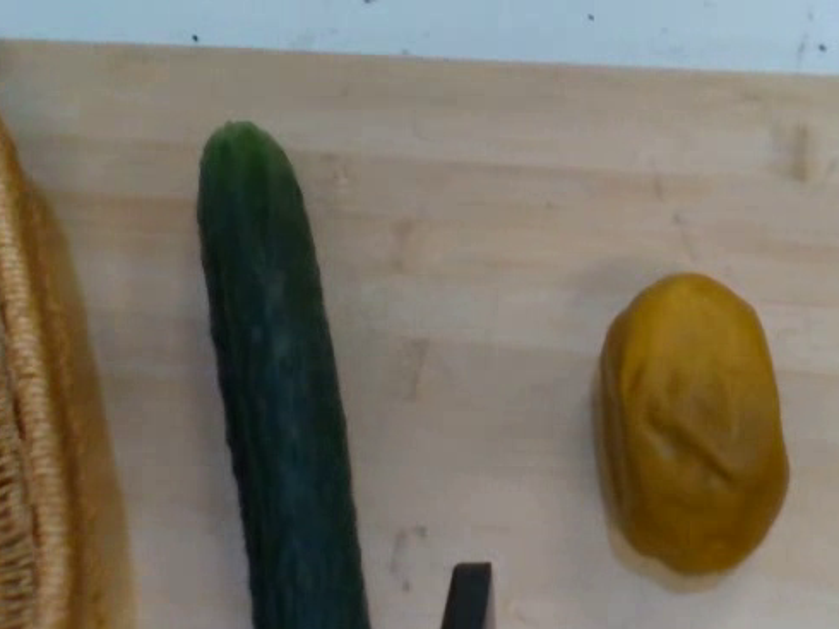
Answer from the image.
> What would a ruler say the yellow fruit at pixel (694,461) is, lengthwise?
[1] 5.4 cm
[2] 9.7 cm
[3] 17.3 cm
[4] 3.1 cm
2
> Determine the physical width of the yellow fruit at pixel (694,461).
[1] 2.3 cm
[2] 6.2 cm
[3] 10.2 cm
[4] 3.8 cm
2
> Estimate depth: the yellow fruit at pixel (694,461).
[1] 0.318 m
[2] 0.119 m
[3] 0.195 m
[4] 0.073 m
1
